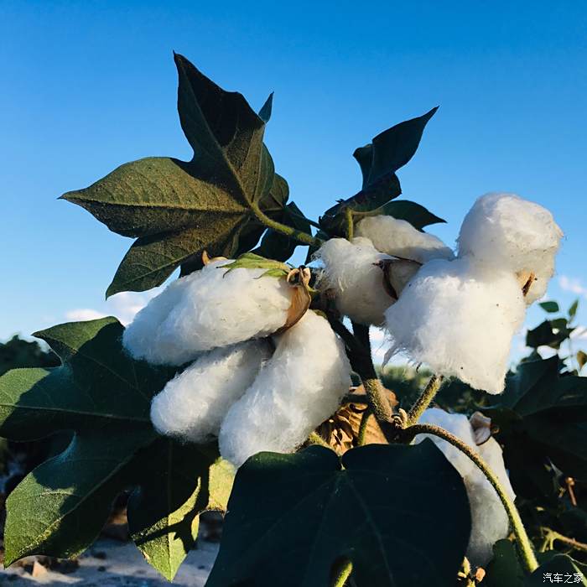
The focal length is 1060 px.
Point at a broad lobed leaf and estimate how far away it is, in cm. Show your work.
Position in the image: (345, 519)
Edges: (224, 527), (468, 509)
Size in pixels = sqrt((468 - 224)^2 + (527 - 509)^2) = 245 px
True size ≈ 8.4 cm
Depth = focal length * true size / size in pixels = 1060 * 8.4 / 245 = 36.3 cm
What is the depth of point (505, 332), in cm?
38.9
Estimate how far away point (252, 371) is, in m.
0.422
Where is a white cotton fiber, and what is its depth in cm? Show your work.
Position in the image: (208, 314)
Edges: (122, 342), (290, 287)
Size in pixels = sqrt((290 - 122)^2 + (342 - 287)^2) = 177 px
True size ≈ 6.8 cm
Depth = focal length * true size / size in pixels = 1060 * 6.8 / 177 = 40.7 cm
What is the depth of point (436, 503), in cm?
35.9
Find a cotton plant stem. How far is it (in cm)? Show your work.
Position in the image: (492, 480)
Edges: (433, 424), (537, 565)
Size in pixels = sqrt((537 - 433)^2 + (565 - 424)^2) = 175 px
True size ≈ 6.7 cm
Depth = focal length * true size / size in pixels = 1060 * 6.7 / 175 = 40.6 cm
